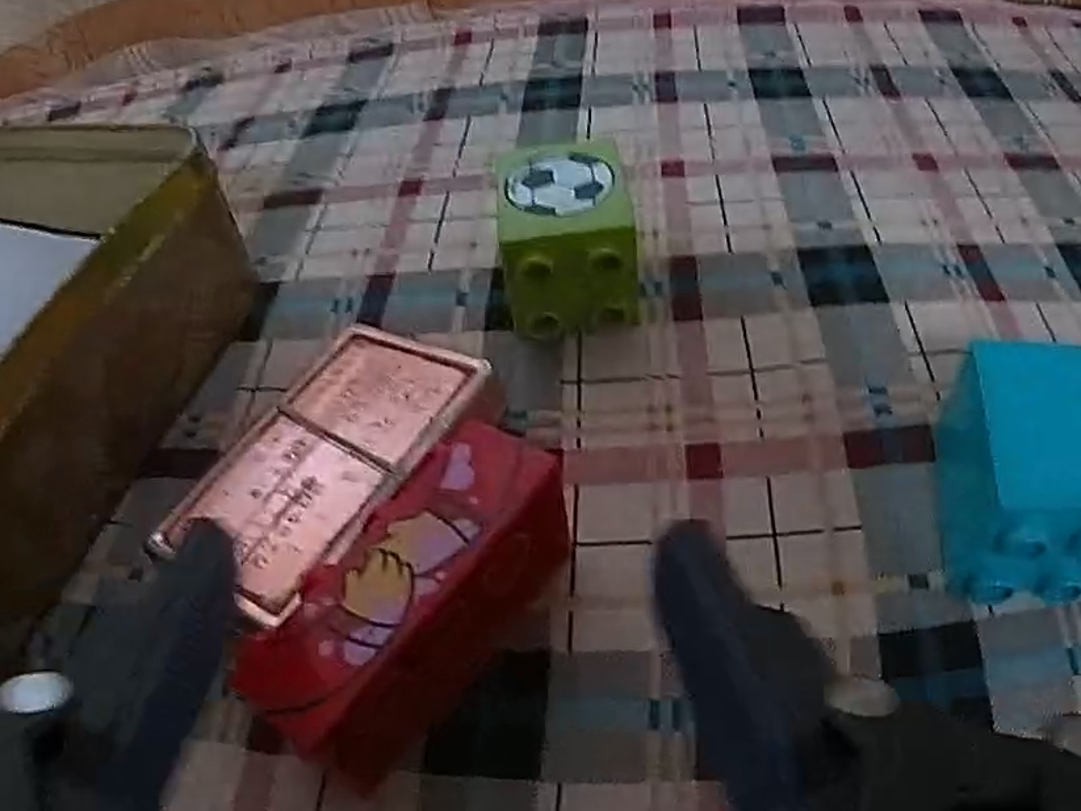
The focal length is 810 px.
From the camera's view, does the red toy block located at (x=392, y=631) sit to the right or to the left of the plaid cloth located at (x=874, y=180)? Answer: Left
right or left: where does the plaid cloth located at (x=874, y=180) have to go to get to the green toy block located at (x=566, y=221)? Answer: Left
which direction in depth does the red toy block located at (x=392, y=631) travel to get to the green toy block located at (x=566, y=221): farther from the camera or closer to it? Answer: Farther
